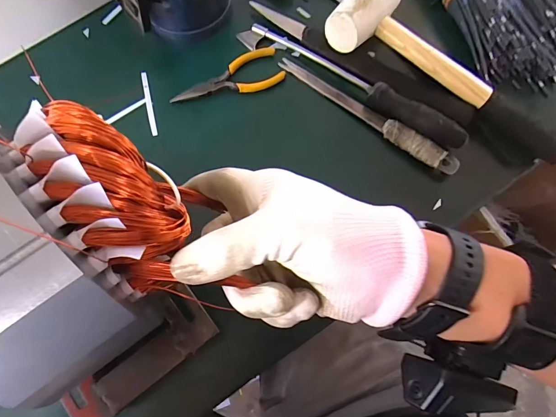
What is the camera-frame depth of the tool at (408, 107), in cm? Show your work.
Opposite edges: (252, 24), (466, 143)
Actual span across the view ≈ 25.0 cm
Span in the image = √((466 − 252)² + (143 − 24)²) = 245 px
Focal length ≈ 350 px
Distance from the camera = focal length × actual span ÷ span in the image = 350 × 25.0 ÷ 245 = 35.7 cm
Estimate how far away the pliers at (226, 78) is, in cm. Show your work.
Opposite edges: (177, 103), (282, 70)
Actual span across the view ≈ 11.9 cm
Span in the image = √((282 − 177)² + (103 − 70)²) = 110 px
Distance from the camera = focal length × actual span ÷ span in the image = 350 × 11.9 ÷ 110 = 37.9 cm
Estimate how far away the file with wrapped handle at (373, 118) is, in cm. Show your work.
Opposite edges: (278, 63), (456, 170)
Actual span across the view ≈ 21.5 cm
Span in the image = √((456 − 278)² + (170 − 63)²) = 208 px
Distance from the camera = focal length × actual span ÷ span in the image = 350 × 21.5 ÷ 208 = 36.2 cm
